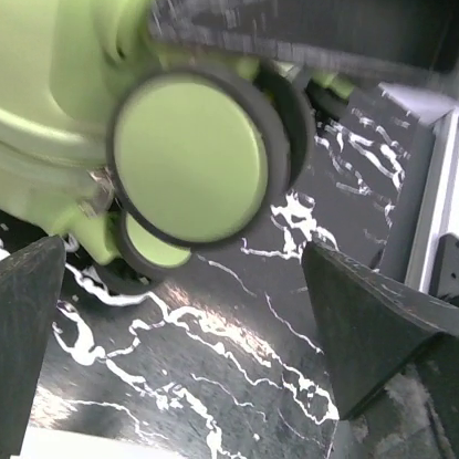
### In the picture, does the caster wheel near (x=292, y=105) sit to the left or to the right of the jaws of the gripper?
Right.

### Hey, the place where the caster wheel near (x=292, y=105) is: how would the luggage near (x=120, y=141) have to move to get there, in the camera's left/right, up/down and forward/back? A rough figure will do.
5 centimeters right / 1 centimeter up / 1 centimeter forward.

